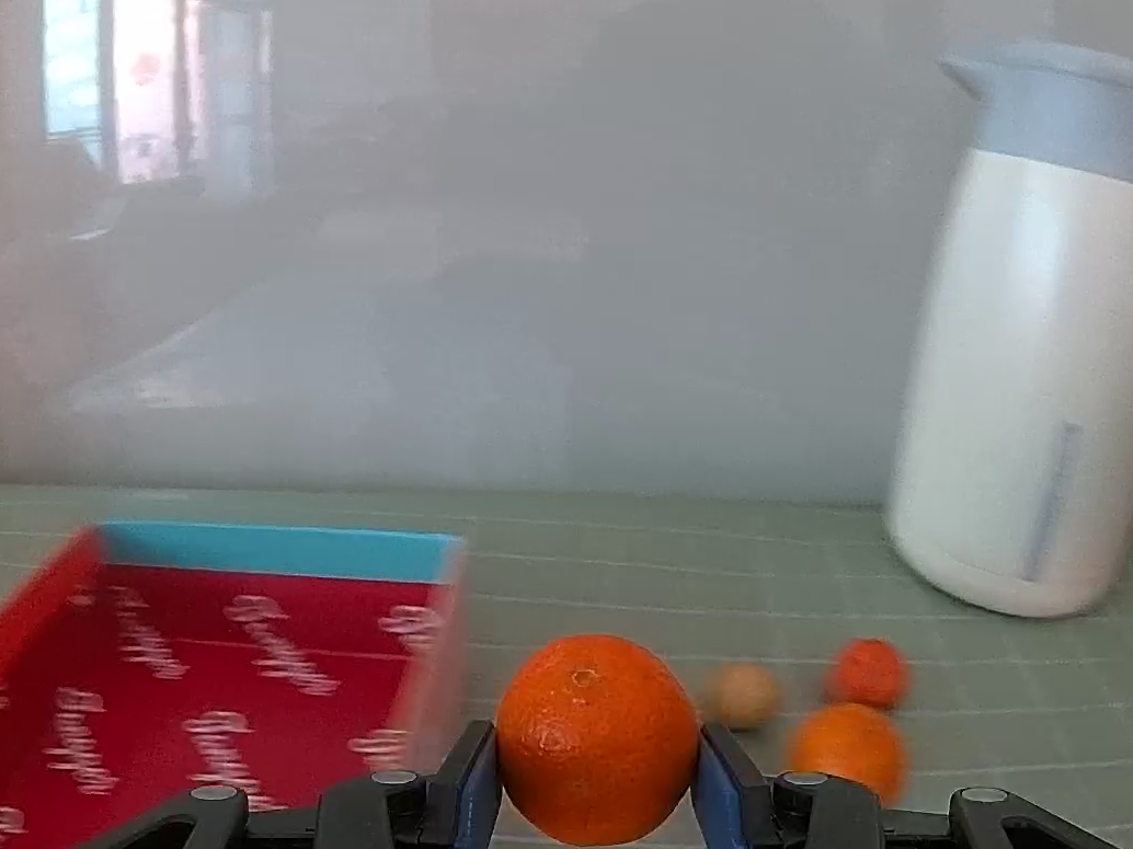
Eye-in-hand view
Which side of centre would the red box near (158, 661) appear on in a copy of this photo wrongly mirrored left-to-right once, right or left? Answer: right
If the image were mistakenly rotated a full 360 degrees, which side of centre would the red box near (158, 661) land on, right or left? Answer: left
